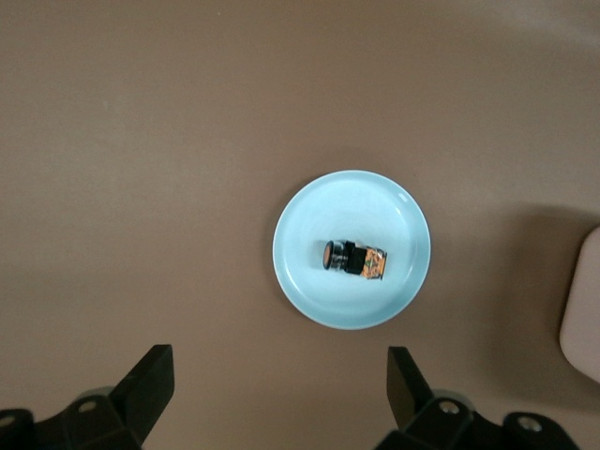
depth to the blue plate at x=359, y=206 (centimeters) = 43.4
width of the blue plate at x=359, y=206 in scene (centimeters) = 18.5
